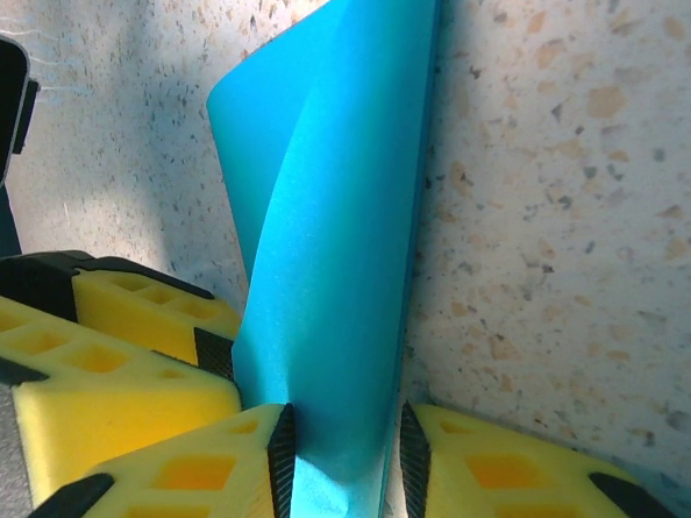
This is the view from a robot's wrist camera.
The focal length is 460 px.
- Can you tell if pixel (301, 462) is closer to the camera than pixel (417, 19)?
(A) No
(B) Yes
- (A)
- Is pixel (665, 451) less than 12 cm from the camera?
(A) Yes
(B) No
- (A)
- i need the depth for pixel (55, 116)
(A) 63 cm
(B) 138 cm
(C) 29 cm
- (C)
- how far between pixel (367, 9) and pixel (665, 451)
(A) 4 cm
(B) 8 cm
(C) 11 cm
(D) 5 cm
- (B)
- So how far away from us is pixel (254, 198) in this picture?
(A) 58 cm
(B) 127 cm
(C) 12 cm
(D) 26 cm
- (C)
- Estimate how far from the lens pixel (367, 9) is.
(A) 11 cm
(B) 7 cm
- (B)
- Range to pixel (484, 411)?
(A) 8 cm
(B) 83 cm
(C) 38 cm
(D) 18 cm
- (A)
